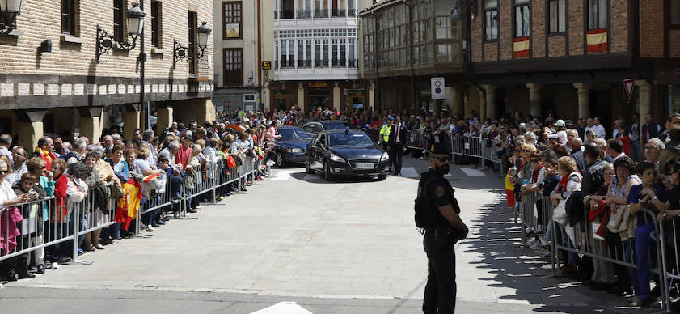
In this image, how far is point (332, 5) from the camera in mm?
58257

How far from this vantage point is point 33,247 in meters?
10.5

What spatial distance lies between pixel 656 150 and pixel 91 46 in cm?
1409

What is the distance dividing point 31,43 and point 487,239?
32.1ft

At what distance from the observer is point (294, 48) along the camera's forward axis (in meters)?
59.1

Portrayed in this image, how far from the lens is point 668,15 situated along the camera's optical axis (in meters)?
27.3

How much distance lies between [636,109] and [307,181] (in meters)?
13.3

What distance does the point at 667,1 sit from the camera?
2715 centimetres

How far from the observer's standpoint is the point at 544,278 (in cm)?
1035

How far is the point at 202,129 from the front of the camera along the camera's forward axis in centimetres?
1849

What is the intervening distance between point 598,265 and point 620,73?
20.4m

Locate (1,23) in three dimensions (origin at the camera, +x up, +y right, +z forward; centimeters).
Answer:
(235, -600, 1550)

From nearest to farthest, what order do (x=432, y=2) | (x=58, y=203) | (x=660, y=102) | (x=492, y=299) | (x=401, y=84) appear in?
(x=492, y=299)
(x=58, y=203)
(x=660, y=102)
(x=432, y=2)
(x=401, y=84)

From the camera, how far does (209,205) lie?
18.4 metres

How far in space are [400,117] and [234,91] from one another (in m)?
25.4

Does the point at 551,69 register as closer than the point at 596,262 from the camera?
No

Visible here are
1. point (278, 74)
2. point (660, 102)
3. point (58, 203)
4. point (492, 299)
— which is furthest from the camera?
point (278, 74)

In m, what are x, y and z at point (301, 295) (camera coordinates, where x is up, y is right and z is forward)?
(-1.49, -0.42, 9.40)

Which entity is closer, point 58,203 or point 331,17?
point 58,203

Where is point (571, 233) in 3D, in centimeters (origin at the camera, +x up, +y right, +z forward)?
(-88, 267, 1004)

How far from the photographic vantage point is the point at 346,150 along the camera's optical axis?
78.8 ft

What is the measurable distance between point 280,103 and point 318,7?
7.28 metres

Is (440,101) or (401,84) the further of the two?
(401,84)
